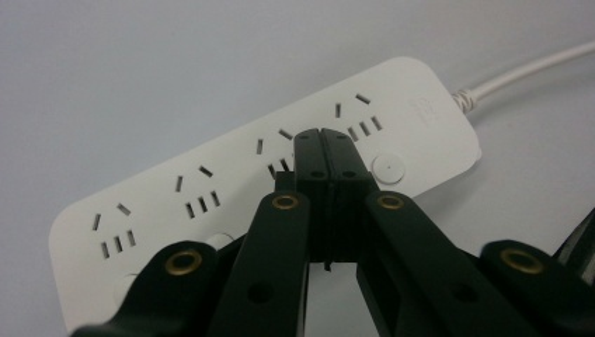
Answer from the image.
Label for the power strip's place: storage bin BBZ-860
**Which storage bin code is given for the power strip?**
BBZ-860

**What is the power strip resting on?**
A plain, pale grey surface

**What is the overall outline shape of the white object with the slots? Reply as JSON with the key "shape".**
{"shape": "long rectangle with rounded corners"}

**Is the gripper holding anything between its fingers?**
No, the gripper's fingers are closed together with nothing visible between them.

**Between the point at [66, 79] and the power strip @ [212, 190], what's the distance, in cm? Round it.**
15 centimeters

